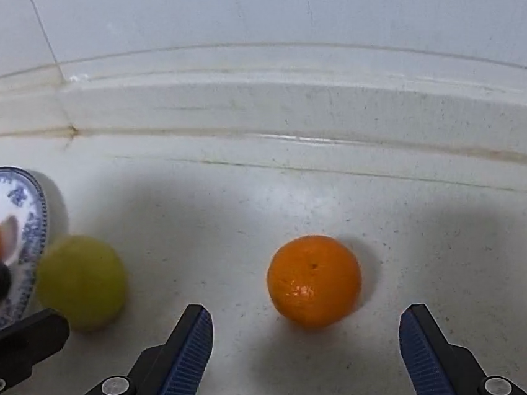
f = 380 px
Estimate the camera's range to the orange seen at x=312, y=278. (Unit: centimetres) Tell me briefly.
The estimated depth of the orange seen at x=312, y=278 from the camera is 15.0 cm.

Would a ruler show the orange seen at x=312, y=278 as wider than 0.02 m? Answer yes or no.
yes

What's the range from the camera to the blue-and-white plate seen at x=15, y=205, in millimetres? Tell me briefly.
The blue-and-white plate seen at x=15, y=205 appears at a camera distance of 223 mm.

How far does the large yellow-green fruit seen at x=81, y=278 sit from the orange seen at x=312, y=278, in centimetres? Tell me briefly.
Straight-line distance, the orange seen at x=312, y=278 to the large yellow-green fruit seen at x=81, y=278: 10.4 cm.

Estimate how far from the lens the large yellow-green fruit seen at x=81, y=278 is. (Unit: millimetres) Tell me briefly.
In camera coordinates, the large yellow-green fruit seen at x=81, y=278 has a depth of 150 mm.

